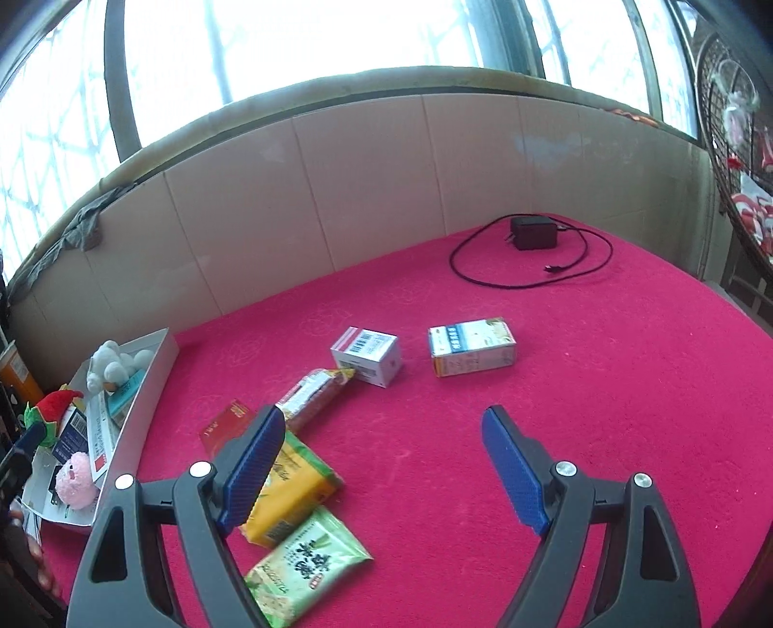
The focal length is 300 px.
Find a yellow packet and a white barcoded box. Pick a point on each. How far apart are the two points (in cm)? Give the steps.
Yellow packet: pixel (299, 482), depth ≈ 16.0 cm
White barcoded box: pixel (368, 351), depth ≈ 23.8 cm
Difference across the image ≈ 8.5 cm
Depth difference = 23.8 − 16.0 = 7.8 cm
Straight-line distance = √(difference across the image² + depth difference²) = √(8.5² + 7.8²) = 11.5 cm
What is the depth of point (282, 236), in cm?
40.2
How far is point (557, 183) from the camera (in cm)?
49.4
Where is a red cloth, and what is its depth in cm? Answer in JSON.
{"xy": [629, 369], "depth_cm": 19.1}
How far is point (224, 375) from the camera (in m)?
0.304
